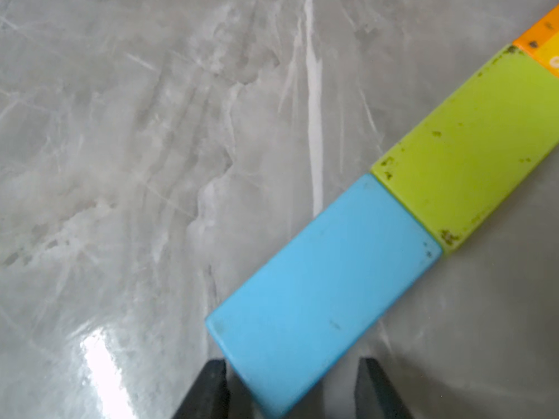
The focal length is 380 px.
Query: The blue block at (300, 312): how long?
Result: I'd say 5.7 centimeters.
